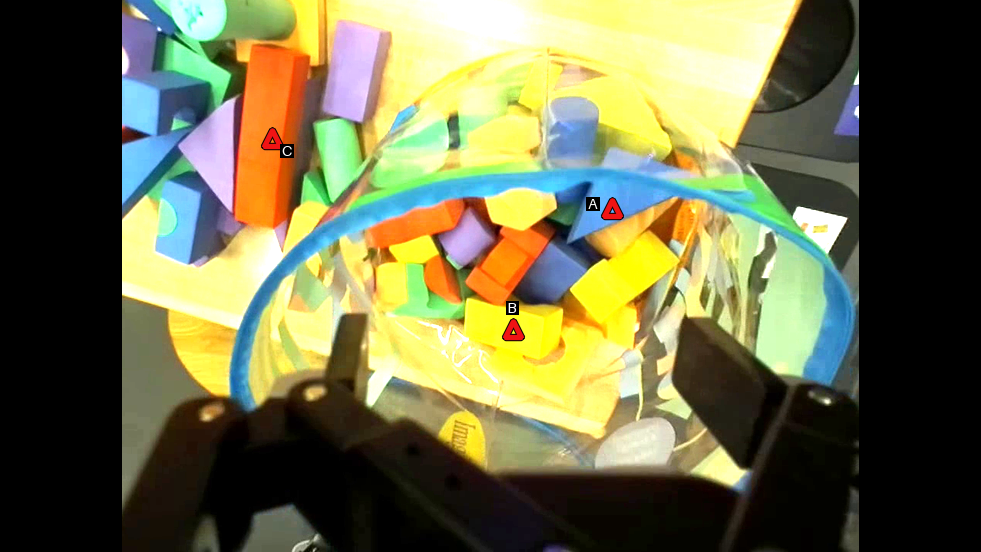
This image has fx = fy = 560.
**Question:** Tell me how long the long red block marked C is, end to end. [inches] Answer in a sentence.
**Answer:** Physically, the long red block marked C is about 5.9 inches in length.

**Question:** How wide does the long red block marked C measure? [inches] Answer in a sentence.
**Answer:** A gripper closing on the long red block marked C needs an opening of about 1.8 inches.

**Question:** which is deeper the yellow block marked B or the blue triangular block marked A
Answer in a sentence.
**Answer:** In this photo, of the yellow block marked B and the blue triangular block marked A, the more distant one is the yellow block.

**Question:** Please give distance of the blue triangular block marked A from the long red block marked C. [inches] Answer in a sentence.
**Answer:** The straight-line distance between the blue triangular block marked A and the long red block marked C is 10.8 inches.

